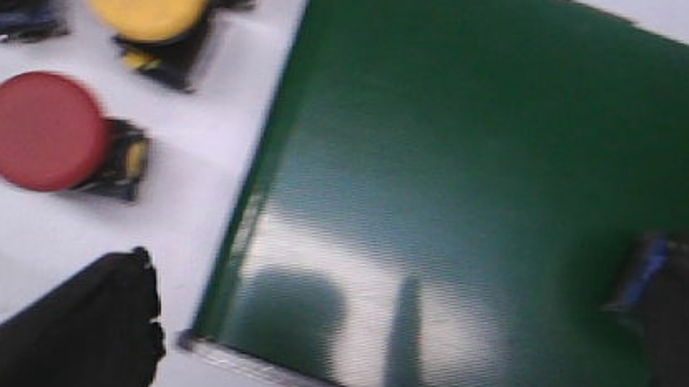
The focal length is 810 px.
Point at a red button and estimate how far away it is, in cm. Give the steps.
Location: (42, 130)
Opposite edges: (16, 183), (69, 78)
Span in the image = √((69 − 16)² + (183 − 78)²) = 118 px
True span ≈ 3.5 cm
Depth = focal length × true span / span in the image = 810 × 3.5 / 118 = 24.0 cm
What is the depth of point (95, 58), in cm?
32.7
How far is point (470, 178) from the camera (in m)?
0.267
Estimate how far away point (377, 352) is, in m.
0.252
